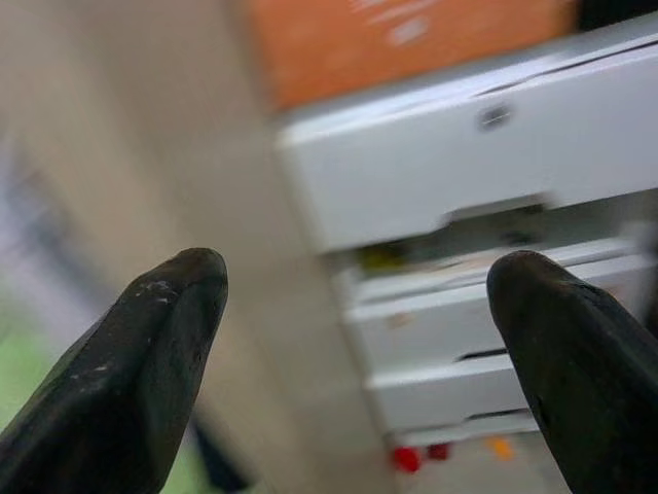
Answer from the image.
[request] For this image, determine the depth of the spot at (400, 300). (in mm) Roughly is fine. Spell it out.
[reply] five hundred eighty-two millimetres
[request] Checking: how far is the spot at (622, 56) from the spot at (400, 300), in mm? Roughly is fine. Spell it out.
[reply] three hundred sixty-two millimetres
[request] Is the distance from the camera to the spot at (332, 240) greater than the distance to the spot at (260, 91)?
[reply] yep
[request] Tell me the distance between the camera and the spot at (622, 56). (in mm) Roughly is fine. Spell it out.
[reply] three hundred seventy-three millimetres
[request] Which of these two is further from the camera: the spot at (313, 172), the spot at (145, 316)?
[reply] the spot at (313, 172)
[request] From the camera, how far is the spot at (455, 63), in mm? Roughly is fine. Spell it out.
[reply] three hundred eighty-seven millimetres
